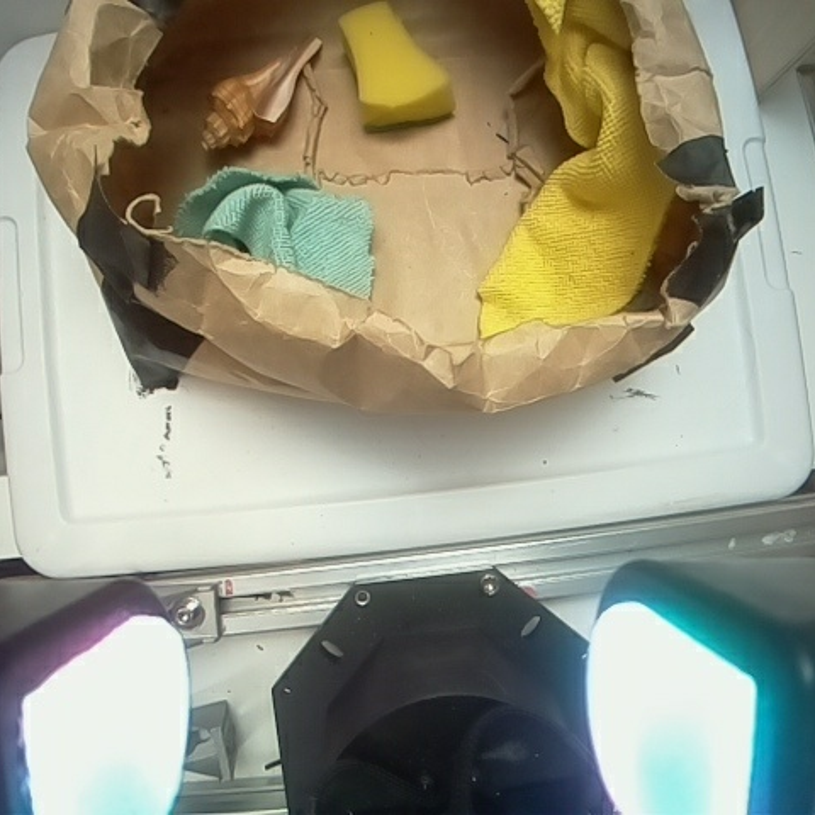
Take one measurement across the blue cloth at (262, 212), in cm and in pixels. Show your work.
Real size ≈ 8.2 cm
Edges: (195, 189), (370, 250)
Size in the image = √((370 − 195)² + (250 − 189)²) = 185 px
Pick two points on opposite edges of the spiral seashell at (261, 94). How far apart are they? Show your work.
Real size ≈ 3.0 cm
Edges: (252, 74), (276, 127)
Size in the image = √((276 − 252)² + (127 − 74)²) = 58 px
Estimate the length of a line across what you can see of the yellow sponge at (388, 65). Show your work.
Real size ≈ 3.7 cm
Edges: (355, 74), (430, 56)
Size in the image = √((430 − 355)² + (74 − 56)²) = 77 px
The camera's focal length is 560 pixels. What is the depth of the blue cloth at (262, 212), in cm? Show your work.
Depth = focal length × real size ÷ size in the image = 560 × 8.2 ÷ 185 = 24.8 cm
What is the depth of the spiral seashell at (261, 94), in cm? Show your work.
Depth = focal length × real size ÷ size in the image = 560 × 3.0 ÷ 58 = 29.0 cm
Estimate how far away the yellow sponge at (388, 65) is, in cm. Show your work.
Depth = focal length × real size ÷ size in the image = 560 × 3.7 ÷ 77 = 26.9 cm
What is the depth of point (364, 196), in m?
0.286
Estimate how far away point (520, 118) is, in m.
0.284
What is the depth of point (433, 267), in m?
0.281
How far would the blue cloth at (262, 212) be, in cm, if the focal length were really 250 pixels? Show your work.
Depth = focal length × real size ÷ size in the image = 250 × 8.2 ÷ 185 = 11.1 cm
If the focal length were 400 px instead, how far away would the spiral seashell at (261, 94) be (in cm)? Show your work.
Depth = focal length × real size ÷ size in the image = 400 × 3.0 ÷ 58 = 20.7 cm
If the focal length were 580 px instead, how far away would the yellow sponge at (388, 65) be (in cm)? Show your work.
Depth = focal length × real size ÷ size in the image = 580 × 3.7 ÷ 77 = 27.9 cm
